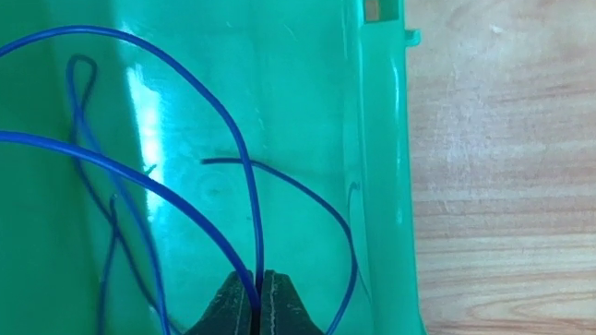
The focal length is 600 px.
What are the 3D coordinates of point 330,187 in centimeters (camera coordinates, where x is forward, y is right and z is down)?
(20.7, 1.1, 0.7)

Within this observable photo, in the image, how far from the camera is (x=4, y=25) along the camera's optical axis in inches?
6.73

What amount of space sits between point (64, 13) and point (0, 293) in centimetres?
9.6

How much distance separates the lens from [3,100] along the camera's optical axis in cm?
16.8

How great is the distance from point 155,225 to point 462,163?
0.11 m

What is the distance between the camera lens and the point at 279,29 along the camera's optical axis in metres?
0.20

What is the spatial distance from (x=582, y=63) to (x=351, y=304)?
0.11 m

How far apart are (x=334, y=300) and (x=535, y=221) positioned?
74 millimetres

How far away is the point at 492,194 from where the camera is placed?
0.676 feet

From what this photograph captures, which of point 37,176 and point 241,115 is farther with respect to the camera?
point 241,115

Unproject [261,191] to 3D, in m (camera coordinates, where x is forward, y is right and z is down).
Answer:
(0.209, -0.013, 0.009)

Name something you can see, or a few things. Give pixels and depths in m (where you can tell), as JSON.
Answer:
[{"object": "blue cable", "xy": [88, 155]}, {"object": "green bin", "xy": [379, 168], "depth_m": 0.126}]

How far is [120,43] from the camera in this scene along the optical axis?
0.659ft

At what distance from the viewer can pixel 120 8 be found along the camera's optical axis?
7.81 inches

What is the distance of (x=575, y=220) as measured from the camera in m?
0.21

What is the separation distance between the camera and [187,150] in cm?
20.8

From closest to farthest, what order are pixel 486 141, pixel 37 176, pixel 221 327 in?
pixel 221 327 < pixel 37 176 < pixel 486 141

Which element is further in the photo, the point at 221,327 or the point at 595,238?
the point at 595,238
